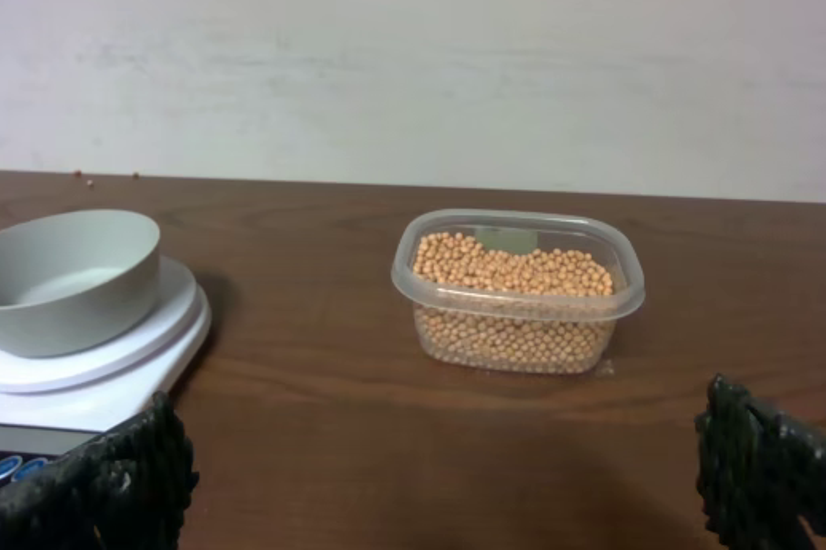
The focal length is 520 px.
Which of the scale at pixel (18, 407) and the bowl at pixel (75, 254) has the smaller distance to the fingertips?
a) the scale
b) the bowl
Answer: a) the scale
